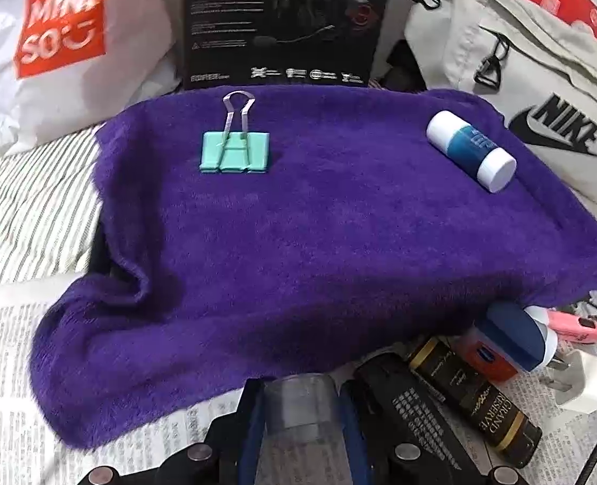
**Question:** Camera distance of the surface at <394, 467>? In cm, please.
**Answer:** It's about 6.1cm away.

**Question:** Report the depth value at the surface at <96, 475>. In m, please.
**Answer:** 0.053m, roughly.

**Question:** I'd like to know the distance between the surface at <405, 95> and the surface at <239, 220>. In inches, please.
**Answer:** ~7.9in

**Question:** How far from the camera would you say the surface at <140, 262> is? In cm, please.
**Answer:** Roughly 13.7cm from the viewpoint.

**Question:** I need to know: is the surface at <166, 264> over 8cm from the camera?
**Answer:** yes

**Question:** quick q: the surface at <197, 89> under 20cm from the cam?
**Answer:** no

